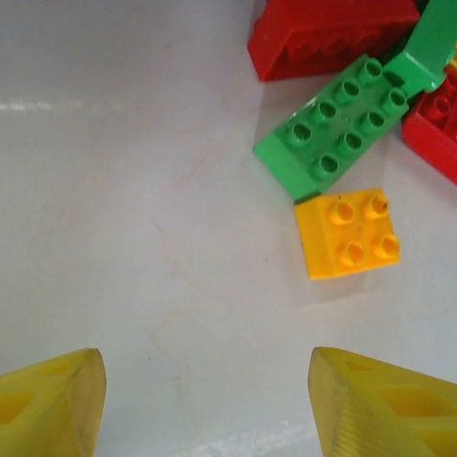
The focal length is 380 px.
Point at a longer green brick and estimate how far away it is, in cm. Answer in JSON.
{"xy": [343, 129], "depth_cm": 15.1}
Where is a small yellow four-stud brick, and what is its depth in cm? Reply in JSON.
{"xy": [347, 233], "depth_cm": 14.2}
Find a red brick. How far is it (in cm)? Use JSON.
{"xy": [324, 32], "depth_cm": 14.5}
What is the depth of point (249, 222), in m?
0.154
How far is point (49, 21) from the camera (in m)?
0.147
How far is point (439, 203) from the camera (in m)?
0.182
